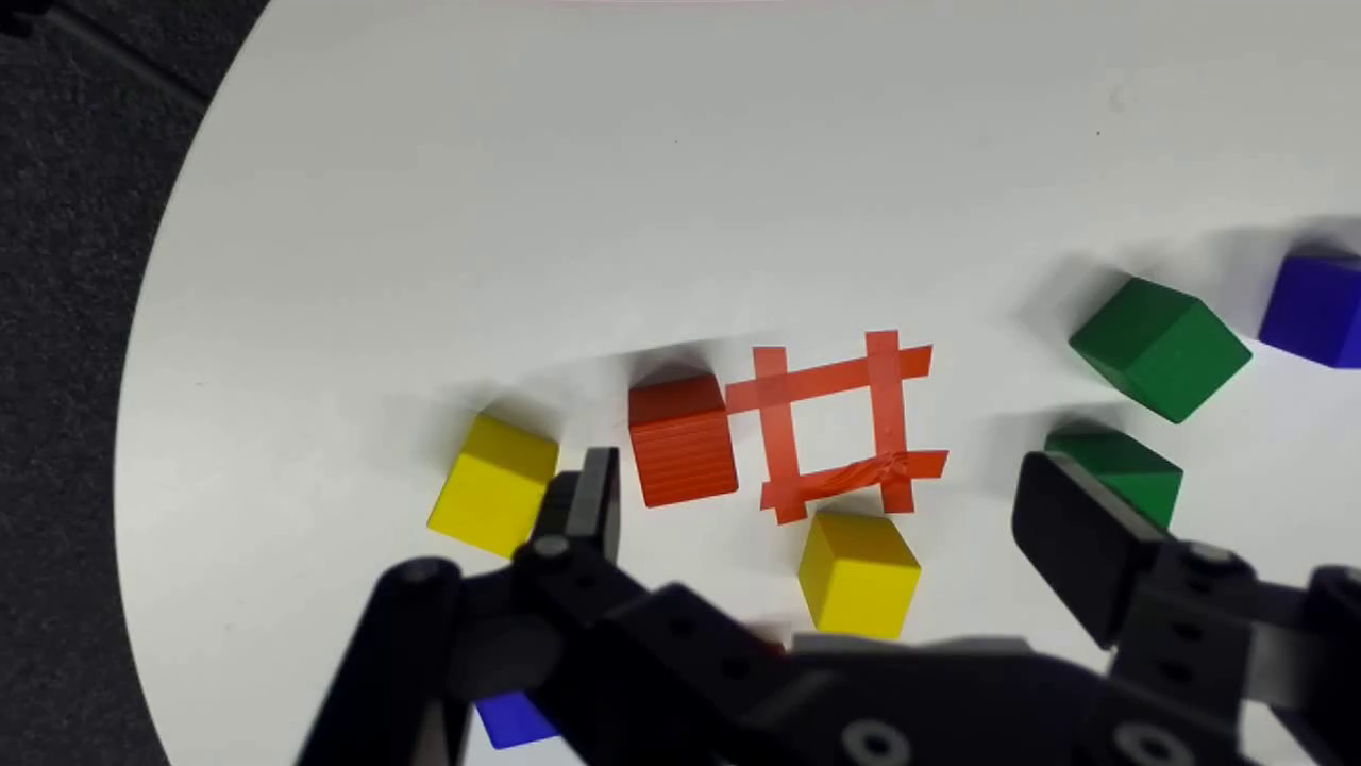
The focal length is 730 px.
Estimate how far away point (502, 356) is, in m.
0.40
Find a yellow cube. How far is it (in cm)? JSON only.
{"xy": [484, 514], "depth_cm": 37.3}
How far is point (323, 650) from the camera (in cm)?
45.6
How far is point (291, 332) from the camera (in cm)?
38.5
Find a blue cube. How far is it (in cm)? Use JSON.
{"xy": [1311, 326], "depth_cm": 38.6}
